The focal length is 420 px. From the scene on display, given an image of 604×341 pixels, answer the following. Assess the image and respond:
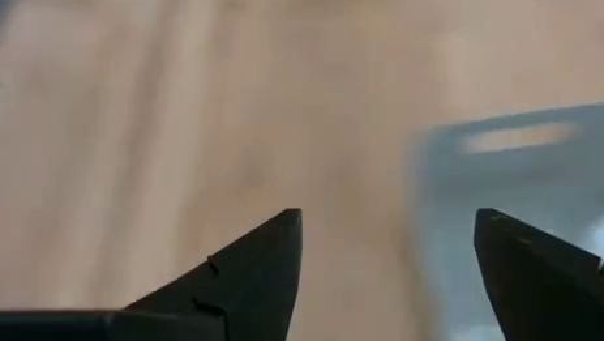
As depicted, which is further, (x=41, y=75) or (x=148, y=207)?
(x=41, y=75)

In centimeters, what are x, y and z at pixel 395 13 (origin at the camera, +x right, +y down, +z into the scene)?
(8.3, -13.8, 36.0)

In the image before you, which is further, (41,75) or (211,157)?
(41,75)

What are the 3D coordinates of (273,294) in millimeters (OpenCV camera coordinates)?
(-5, 23, 81)

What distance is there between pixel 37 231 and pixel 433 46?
0.33 m

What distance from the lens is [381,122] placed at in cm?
31.2

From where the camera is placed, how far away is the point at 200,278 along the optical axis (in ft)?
0.23

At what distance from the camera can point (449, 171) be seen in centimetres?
25.1

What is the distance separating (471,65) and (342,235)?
17.2cm

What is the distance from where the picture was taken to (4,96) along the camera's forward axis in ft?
1.26

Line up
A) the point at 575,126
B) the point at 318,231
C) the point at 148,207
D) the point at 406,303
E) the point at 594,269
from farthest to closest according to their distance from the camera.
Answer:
1. the point at 148,207
2. the point at 318,231
3. the point at 406,303
4. the point at 575,126
5. the point at 594,269

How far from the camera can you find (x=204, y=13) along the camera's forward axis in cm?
39.7

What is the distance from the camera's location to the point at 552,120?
210 mm

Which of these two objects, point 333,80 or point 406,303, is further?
point 333,80

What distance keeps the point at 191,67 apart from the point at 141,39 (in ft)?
0.21

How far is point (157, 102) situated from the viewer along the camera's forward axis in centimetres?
35.5

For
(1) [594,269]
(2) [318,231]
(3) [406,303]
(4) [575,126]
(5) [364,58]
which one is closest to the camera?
(1) [594,269]

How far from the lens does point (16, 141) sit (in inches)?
14.13

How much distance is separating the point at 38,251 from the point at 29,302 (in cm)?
3.4

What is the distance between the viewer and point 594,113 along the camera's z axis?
0.21 meters

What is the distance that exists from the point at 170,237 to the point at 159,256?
14 millimetres

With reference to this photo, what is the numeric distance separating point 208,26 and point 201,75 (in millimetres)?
56

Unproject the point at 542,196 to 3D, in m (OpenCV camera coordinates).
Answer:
(0.158, 0.017, 0.263)
